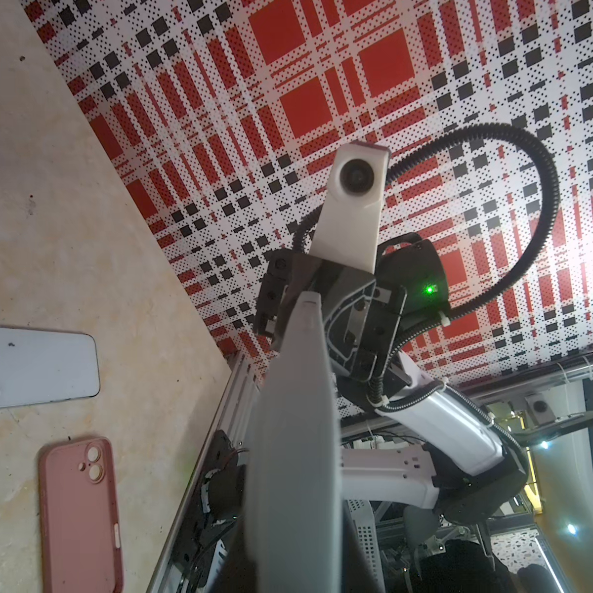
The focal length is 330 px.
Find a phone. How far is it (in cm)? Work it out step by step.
Position in the image: (0, 367)
Edges: (18, 328), (18, 405)
Span in pixels = 405 - 328 = 77 px
True span: about 6.9 cm
Distance = focal length * true span / span in pixels = 330 * 6.9 / 77 = 29.6 cm
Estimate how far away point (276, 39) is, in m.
0.53
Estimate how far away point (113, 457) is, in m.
0.38
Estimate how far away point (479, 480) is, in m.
0.41
